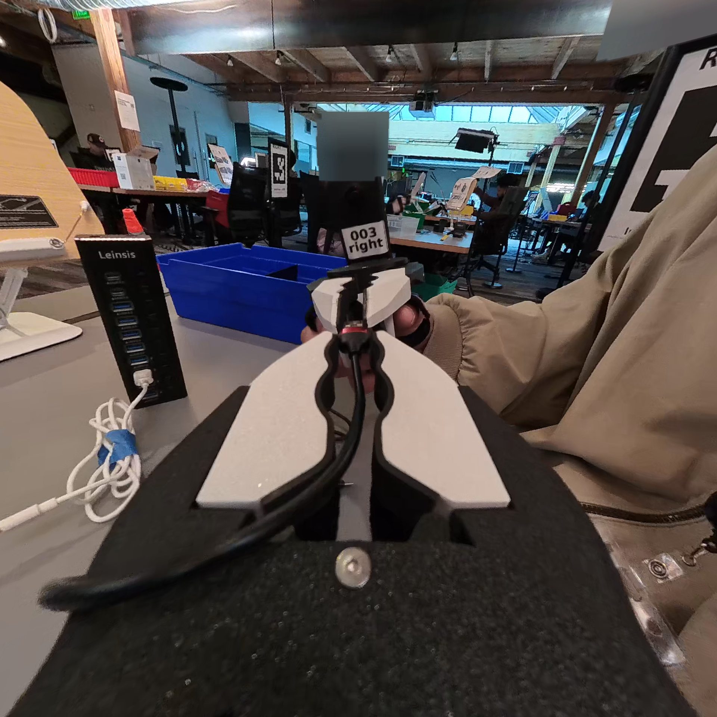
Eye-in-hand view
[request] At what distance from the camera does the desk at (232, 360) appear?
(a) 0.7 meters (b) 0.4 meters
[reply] (b) 0.4 meters
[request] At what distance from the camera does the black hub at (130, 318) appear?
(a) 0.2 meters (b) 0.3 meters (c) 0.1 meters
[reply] (b) 0.3 meters
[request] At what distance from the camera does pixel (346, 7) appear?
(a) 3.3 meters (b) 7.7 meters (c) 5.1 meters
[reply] (a) 3.3 meters
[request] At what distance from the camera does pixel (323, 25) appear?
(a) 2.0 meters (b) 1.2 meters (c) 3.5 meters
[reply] (c) 3.5 meters
